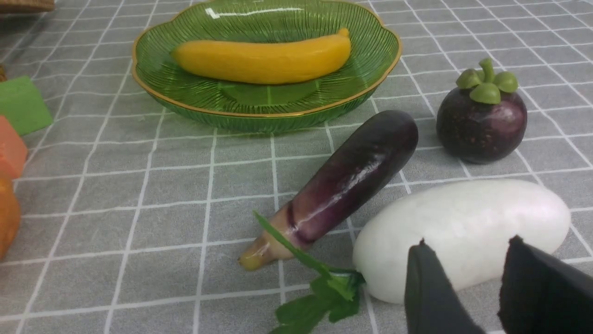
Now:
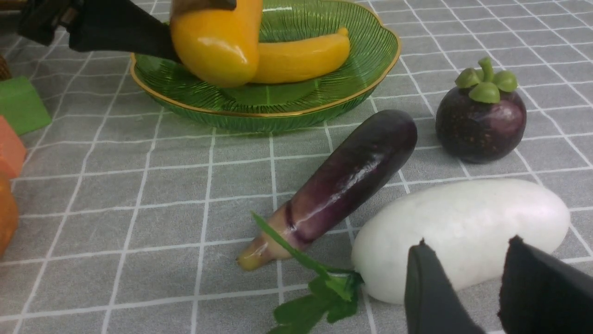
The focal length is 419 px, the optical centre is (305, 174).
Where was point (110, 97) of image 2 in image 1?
[111, 97]
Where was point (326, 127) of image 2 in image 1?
[327, 127]
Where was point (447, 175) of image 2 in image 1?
[448, 175]
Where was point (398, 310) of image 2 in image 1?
[399, 309]
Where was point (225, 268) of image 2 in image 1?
[227, 268]
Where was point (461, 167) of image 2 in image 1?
[462, 167]
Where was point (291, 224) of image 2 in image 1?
[292, 224]
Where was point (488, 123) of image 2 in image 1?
[489, 123]
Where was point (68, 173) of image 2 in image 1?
[70, 174]
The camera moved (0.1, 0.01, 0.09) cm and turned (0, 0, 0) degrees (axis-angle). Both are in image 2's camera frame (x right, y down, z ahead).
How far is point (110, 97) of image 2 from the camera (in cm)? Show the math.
Match in image 1: (111, 97)
Lens distortion: small
Corrected for the turn = (111, 97) rotated by (0, 0, 0) degrees = (111, 97)
Shift in x = 111 - 110 = 1 px, too small to triangulate
Depth by eye ≈ 40.7 cm
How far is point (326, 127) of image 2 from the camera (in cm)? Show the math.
Match in image 1: (327, 127)
Lens distortion: small
Corrected for the turn = (327, 127) rotated by (0, 0, 0) degrees = (327, 127)
Shift in x = 327 - 326 = 1 px, too small to triangulate
Depth by eye ≈ 36.4 cm
